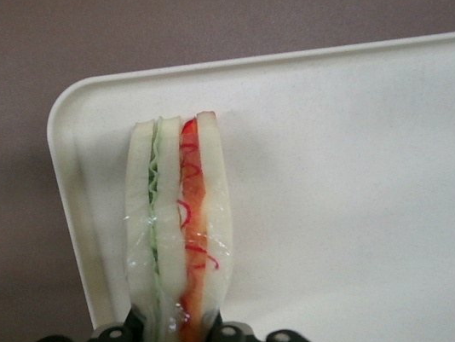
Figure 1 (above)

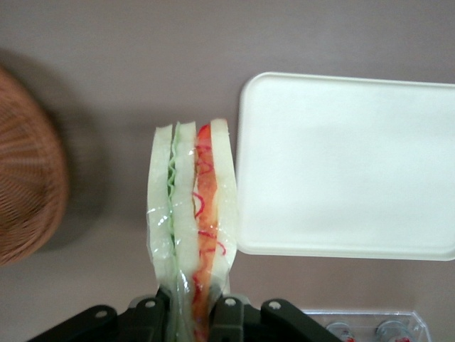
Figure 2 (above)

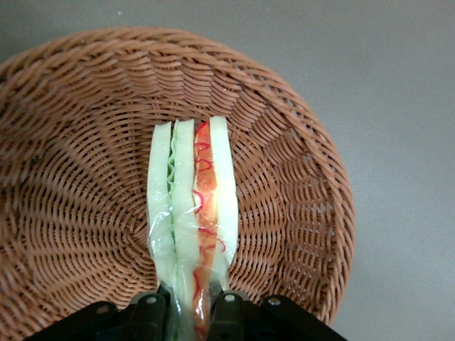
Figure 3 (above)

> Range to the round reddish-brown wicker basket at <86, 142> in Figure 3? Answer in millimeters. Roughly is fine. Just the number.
207
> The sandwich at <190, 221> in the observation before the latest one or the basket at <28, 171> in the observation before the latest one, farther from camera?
basket
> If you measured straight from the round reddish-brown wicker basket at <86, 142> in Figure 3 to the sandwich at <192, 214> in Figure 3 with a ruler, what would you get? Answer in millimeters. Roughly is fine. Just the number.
120
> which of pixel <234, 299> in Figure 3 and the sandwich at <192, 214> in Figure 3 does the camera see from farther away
sandwich at <192, 214> in Figure 3
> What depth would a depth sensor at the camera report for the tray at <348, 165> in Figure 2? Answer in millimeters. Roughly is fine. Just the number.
397
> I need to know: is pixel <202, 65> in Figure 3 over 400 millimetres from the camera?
No.
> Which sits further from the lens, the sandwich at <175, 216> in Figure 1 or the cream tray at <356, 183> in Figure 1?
cream tray
